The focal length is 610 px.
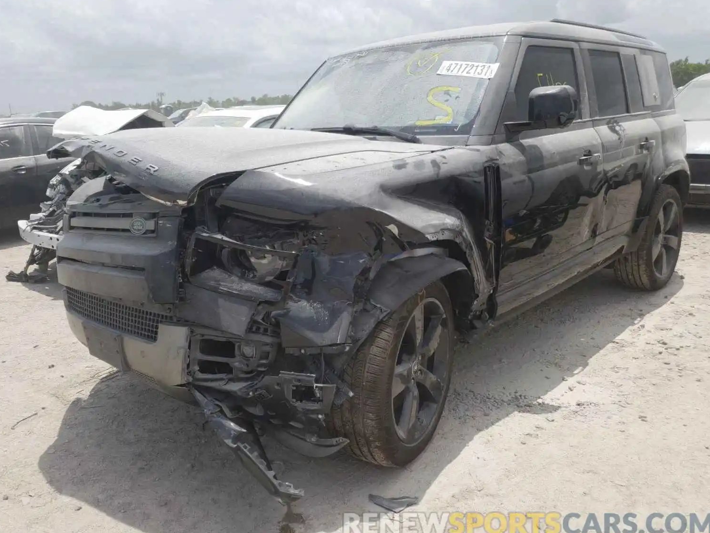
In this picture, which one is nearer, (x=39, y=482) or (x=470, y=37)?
(x=39, y=482)

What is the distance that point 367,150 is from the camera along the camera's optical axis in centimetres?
285

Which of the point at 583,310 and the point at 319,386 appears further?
the point at 583,310

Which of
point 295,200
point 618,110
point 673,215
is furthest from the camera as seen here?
point 673,215

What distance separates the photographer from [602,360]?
3.96 metres

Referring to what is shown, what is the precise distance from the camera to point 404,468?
2802 millimetres

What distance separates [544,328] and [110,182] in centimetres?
316

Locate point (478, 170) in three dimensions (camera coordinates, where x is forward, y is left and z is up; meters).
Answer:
(2.99, -0.60, 0.47)

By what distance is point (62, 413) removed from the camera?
334cm

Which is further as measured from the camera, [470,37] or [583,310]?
[583,310]

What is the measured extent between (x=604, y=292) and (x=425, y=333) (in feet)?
10.0

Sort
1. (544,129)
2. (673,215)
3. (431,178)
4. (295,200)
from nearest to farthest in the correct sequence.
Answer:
(295,200) < (431,178) < (544,129) < (673,215)

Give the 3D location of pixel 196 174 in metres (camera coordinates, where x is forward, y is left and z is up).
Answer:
(2.34, 0.61, 0.35)

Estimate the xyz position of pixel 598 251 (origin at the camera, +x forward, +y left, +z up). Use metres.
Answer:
(4.24, -1.70, 0.10)

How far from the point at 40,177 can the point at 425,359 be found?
682 cm

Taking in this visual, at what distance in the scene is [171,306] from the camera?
7.90ft

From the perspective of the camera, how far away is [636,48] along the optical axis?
4.83 metres

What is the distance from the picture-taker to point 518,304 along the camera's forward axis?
138 inches

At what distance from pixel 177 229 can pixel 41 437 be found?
1526 mm

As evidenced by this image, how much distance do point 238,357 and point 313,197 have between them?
70cm

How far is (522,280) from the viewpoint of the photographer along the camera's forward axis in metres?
3.47

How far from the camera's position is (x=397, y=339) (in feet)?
8.33

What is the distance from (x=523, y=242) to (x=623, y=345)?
1.44 meters
